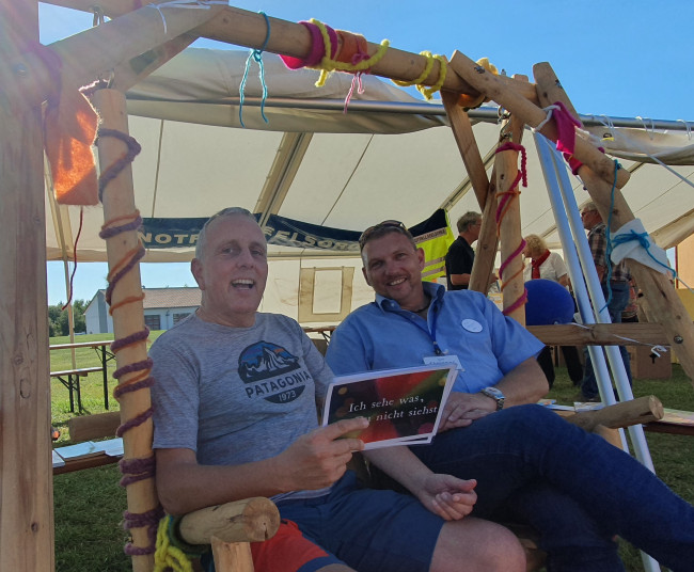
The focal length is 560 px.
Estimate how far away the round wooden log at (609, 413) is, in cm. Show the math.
Endpoints: (570, 423), (661, 403)
Actual size ~ 27.5 cm
Size in pixels = sqrt((661 - 570)**2 + (423 - 403)**2) = 93 px
Depth = focal length * actual size / size in pixels = 560 * 27.5 / 93 = 165.6 cm
